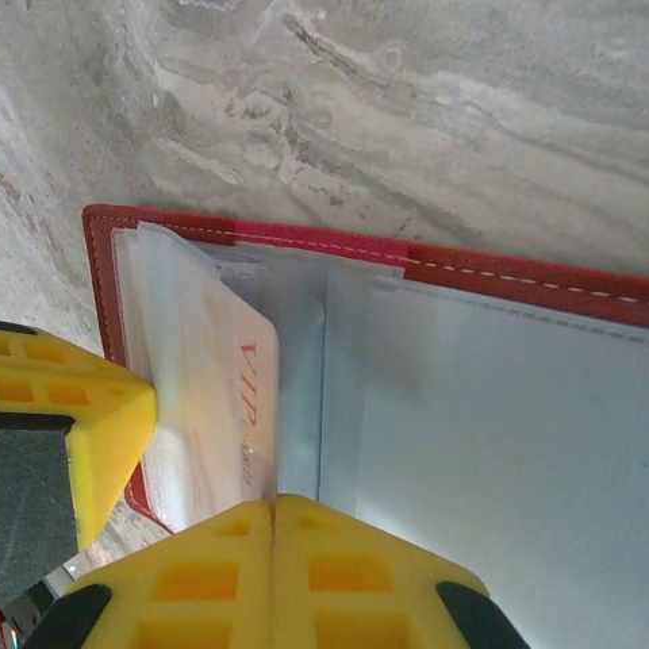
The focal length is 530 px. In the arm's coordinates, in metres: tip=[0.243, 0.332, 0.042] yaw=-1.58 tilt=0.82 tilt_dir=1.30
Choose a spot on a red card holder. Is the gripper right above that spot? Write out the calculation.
Red card holder: at (648, 303)
Where the gripper would land: (322, 494)
Error right in the picture ≈ 0.047 m
Error up in the picture ≈ 0.042 m
Picture right, in the arm's axes = (cos(yaw), sin(yaw)) = (cos(-1.58), sin(-1.58)) = (-0.009, -1.000)
Picture up, in the arm's axes = (-sin(yaw), cos(yaw)) = (1.000, -0.009)
Move = error right * picture right + error up * picture up = 0.047 * (-0.009, -1.000) + 0.042 * (1.000, -0.009) = (0.042, -0.047) m
New position = tip + move = (0.243, 0.332) + (0.042, -0.047) = (0.285, 0.285) m
Distance to move = sqrt(0.042^2 + (-0.047)^2) = 0.063 m
Lined up (within 0.02 m)? 0.063 >= 0.02, so no
